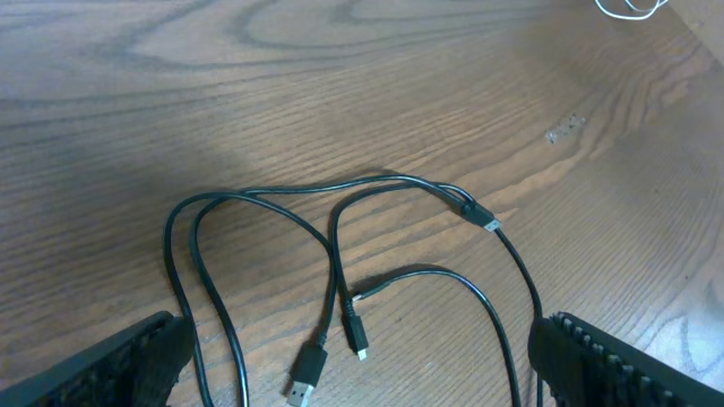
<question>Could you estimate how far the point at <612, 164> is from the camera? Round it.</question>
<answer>0.42 meters</answer>
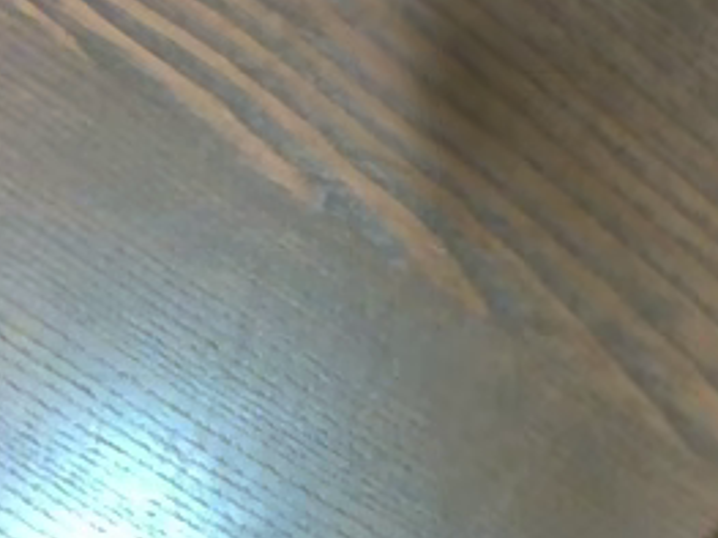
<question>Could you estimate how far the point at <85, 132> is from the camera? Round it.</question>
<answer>0.27 meters</answer>
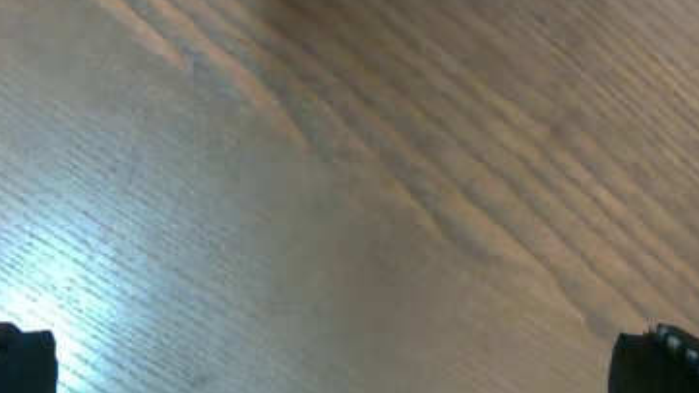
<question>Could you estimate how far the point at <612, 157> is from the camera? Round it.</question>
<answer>0.30 meters</answer>
